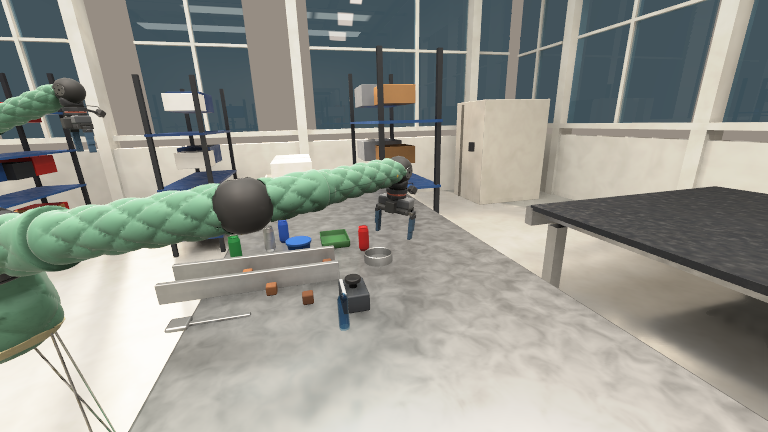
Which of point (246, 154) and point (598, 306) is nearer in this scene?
point (598, 306)

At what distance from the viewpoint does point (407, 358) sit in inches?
25.77

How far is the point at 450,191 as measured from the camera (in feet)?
21.388

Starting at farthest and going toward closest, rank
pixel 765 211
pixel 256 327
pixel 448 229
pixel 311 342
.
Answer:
pixel 765 211
pixel 448 229
pixel 256 327
pixel 311 342

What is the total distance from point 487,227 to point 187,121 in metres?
4.374

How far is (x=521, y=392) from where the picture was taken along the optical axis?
566 millimetres

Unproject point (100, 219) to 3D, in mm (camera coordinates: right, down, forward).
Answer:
(-533, 7, 597)

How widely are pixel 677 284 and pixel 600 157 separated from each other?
2.887 m

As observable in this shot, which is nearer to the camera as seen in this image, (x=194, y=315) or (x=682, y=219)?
(x=194, y=315)

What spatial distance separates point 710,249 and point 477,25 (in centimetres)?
558.8

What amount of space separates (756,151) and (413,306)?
4.605m

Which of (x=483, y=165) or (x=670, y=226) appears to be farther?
(x=483, y=165)

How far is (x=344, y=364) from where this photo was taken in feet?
2.109

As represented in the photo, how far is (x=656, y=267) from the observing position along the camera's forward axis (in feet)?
9.959

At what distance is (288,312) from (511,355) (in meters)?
0.541

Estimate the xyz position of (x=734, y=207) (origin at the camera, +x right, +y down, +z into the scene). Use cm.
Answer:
(262.5, -6.4, 237.6)

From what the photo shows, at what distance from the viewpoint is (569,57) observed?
17.579 feet

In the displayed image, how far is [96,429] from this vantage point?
154.5 cm

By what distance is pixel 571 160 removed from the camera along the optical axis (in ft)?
18.218

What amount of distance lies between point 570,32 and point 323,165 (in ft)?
15.601

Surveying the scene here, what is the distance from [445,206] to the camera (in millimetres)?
5390

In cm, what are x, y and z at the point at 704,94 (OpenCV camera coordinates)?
(366.3, -138.8, 362.5)

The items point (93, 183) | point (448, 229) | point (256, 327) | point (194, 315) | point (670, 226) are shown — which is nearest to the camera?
point (256, 327)
